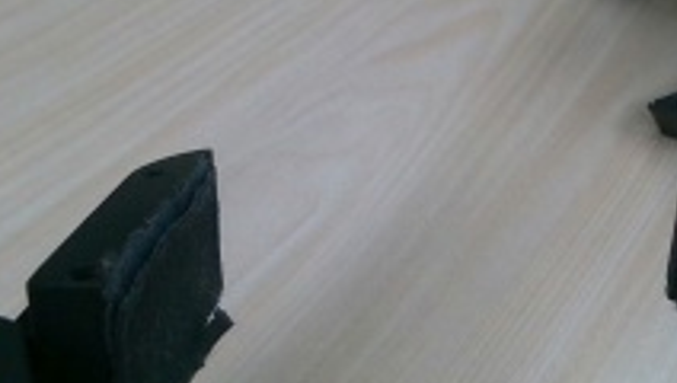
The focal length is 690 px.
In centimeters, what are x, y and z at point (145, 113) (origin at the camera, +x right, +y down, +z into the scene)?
(-6.7, -2.8, 24.6)

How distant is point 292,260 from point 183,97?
7.4 cm

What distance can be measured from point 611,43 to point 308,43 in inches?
5.30

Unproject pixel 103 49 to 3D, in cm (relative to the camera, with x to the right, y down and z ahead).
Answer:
(-8.6, -5.3, 25.8)

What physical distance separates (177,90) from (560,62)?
157mm

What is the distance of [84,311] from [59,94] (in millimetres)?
197

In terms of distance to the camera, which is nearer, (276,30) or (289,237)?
(289,237)

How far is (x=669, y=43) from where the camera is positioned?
300 millimetres

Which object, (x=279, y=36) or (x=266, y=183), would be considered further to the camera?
(x=279, y=36)

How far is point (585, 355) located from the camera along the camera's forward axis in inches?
8.70

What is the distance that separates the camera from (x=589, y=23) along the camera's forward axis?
30.0 centimetres

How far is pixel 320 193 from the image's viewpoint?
0.239 m

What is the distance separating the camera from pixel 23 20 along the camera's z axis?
0.852 feet

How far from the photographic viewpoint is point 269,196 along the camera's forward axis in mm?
236

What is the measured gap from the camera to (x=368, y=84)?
265 mm

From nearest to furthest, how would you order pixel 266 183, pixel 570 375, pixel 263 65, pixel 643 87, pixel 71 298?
pixel 71 298, pixel 570 375, pixel 266 183, pixel 263 65, pixel 643 87

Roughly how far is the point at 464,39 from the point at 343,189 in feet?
0.302

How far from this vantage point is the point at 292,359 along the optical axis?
0.210 meters

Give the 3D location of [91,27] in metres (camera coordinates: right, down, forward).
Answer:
(-0.092, -0.062, 0.262)

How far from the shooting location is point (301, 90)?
259 mm

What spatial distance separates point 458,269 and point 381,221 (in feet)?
0.099

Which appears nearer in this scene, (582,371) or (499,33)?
(582,371)

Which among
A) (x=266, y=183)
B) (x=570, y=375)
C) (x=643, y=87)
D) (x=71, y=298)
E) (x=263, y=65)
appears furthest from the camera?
(x=643, y=87)
